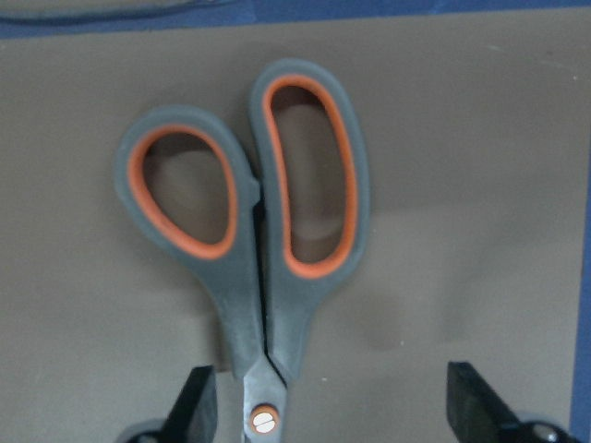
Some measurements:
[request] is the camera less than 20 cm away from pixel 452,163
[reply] Yes
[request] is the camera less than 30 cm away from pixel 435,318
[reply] Yes
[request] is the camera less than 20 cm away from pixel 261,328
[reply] Yes
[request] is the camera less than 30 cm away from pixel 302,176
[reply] Yes
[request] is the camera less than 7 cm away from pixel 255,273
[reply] No
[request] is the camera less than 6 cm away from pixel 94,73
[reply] No
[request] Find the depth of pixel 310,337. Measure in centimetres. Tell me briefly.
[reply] Roughly 16 cm from the viewpoint.
